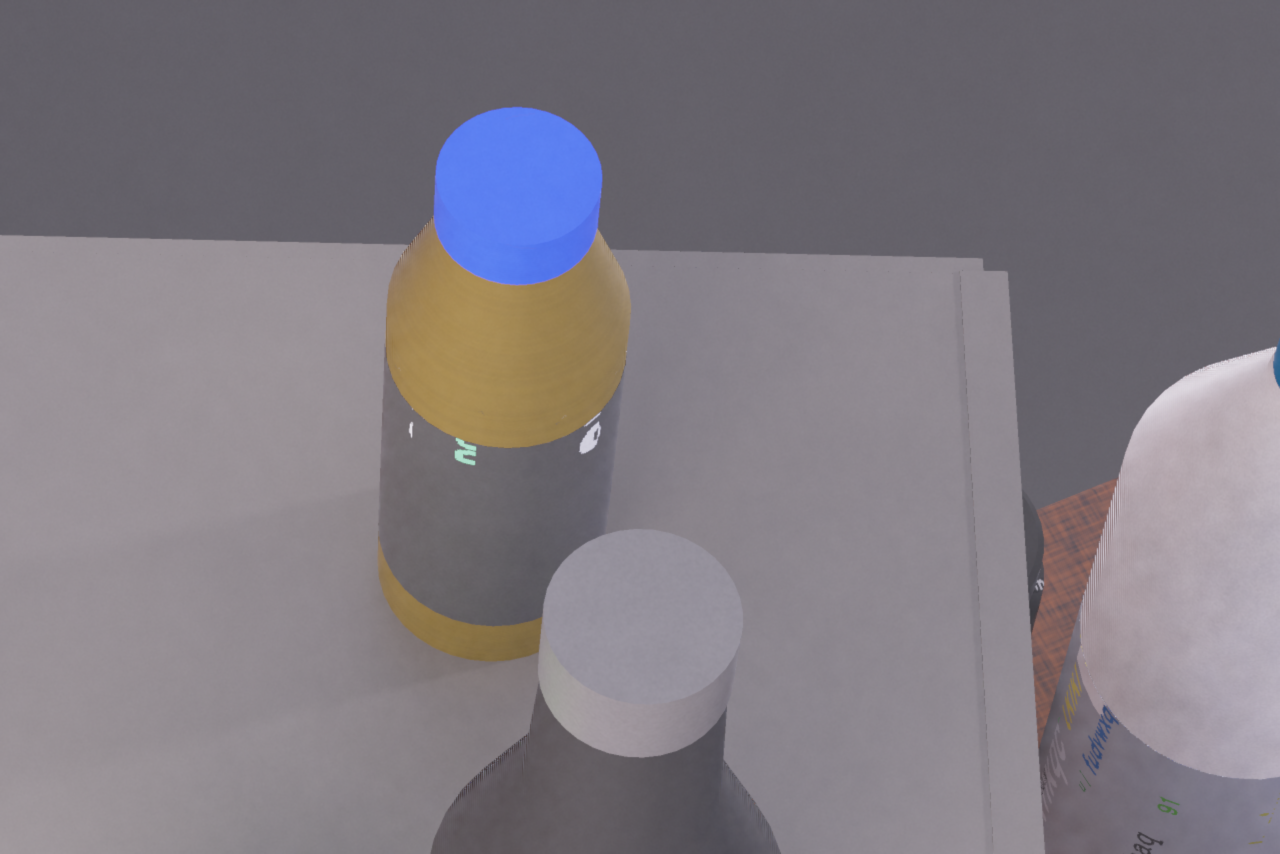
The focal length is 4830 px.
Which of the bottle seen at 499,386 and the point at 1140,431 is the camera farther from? The point at 1140,431
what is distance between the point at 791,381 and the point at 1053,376 1.3 meters
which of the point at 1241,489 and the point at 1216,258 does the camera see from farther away The point at 1216,258
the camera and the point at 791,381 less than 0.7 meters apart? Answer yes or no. No
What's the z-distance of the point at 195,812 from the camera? 1.0 meters
